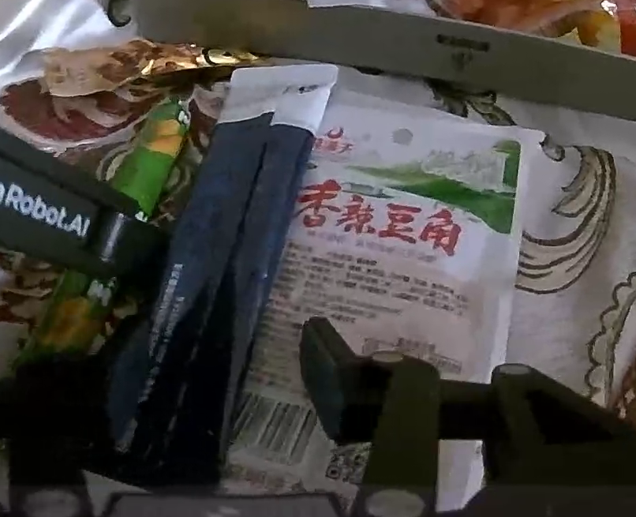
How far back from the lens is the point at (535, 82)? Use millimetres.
245
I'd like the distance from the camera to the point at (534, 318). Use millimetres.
174
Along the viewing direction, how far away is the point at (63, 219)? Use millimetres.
106
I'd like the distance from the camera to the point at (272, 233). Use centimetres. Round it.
18
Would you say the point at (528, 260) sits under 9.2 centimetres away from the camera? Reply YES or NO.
NO
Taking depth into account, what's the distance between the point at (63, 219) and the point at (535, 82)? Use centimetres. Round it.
22
